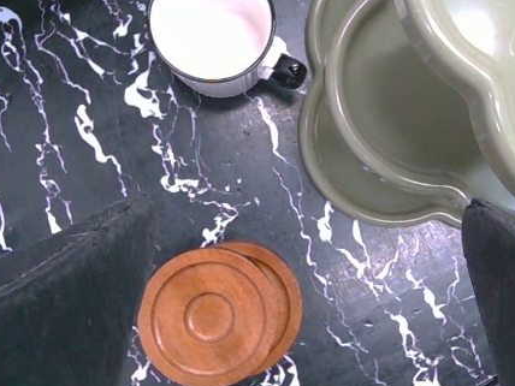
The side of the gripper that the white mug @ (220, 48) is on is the left.
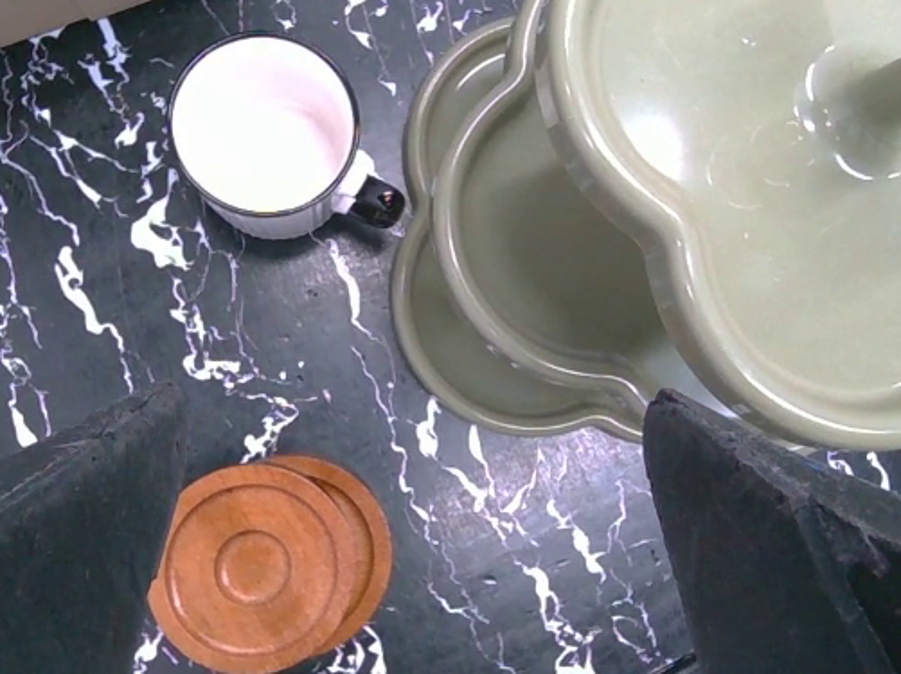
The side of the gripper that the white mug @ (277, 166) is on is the left.
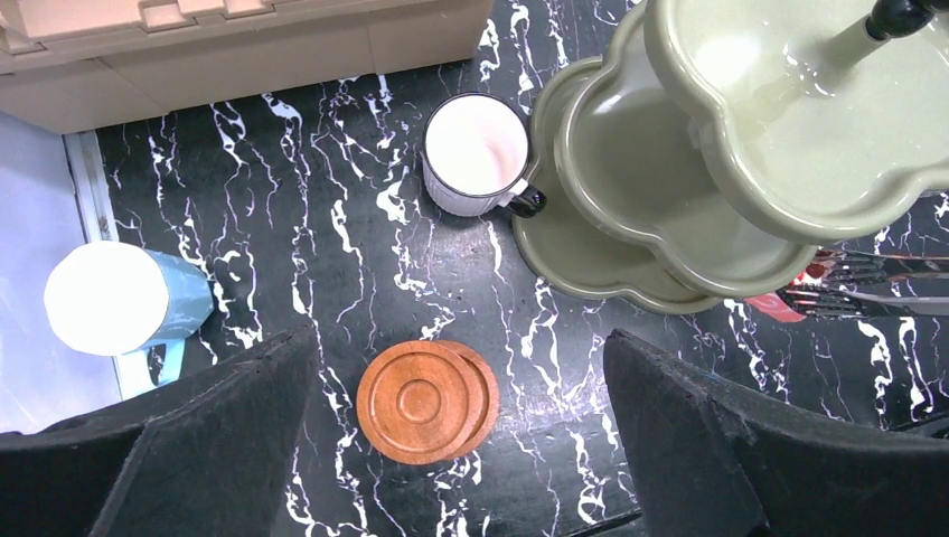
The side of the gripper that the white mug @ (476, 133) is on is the right.
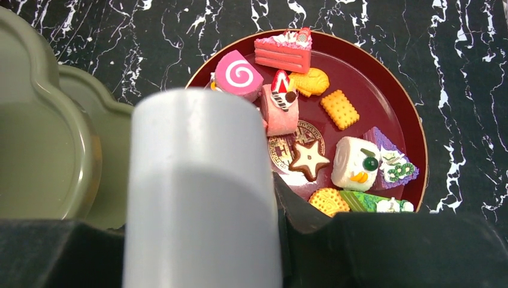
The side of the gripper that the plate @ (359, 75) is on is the right.
